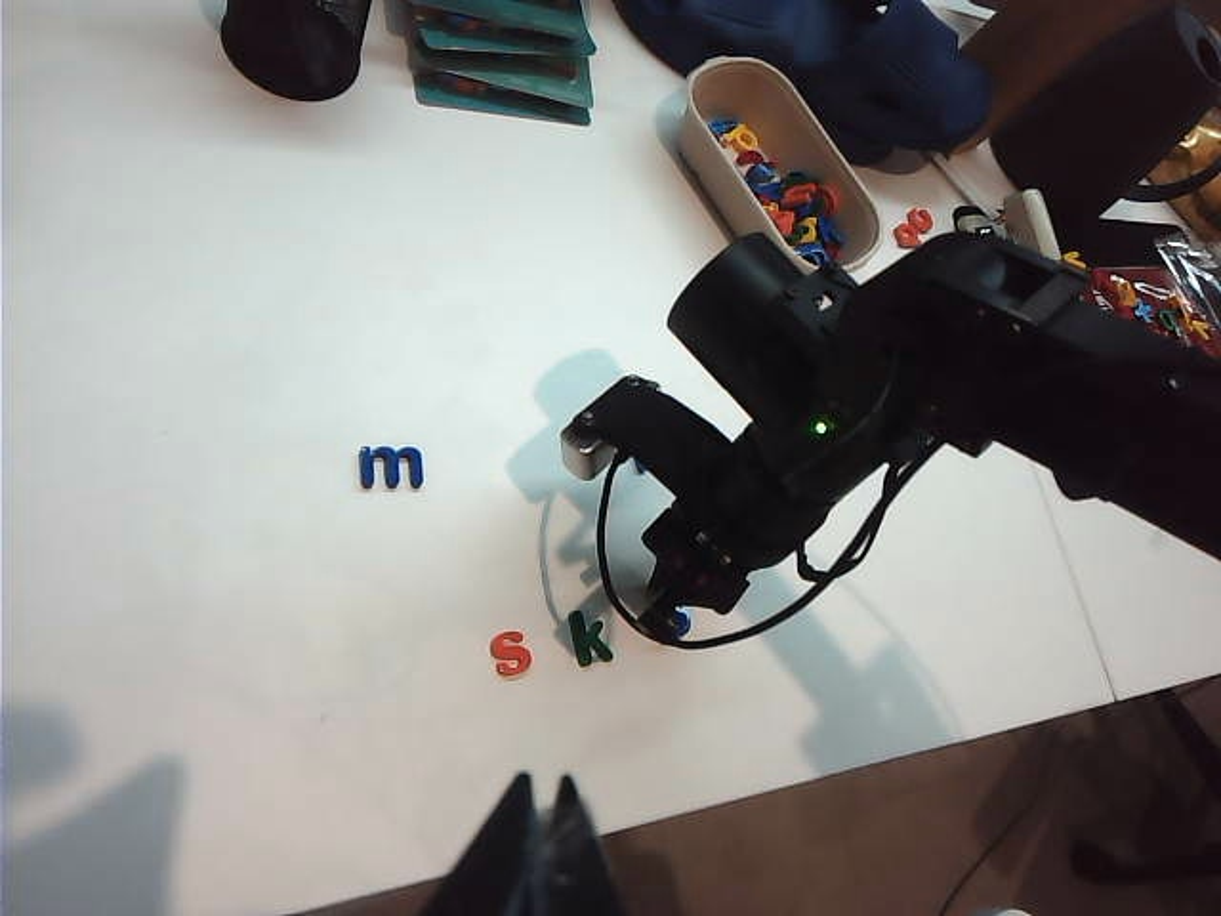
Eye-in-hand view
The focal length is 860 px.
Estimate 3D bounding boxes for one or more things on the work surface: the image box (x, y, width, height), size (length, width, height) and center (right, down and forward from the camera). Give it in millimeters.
1. green card packet: [412, 44, 181, 65], [130, 36, 17], [-74, -270, 623] mm

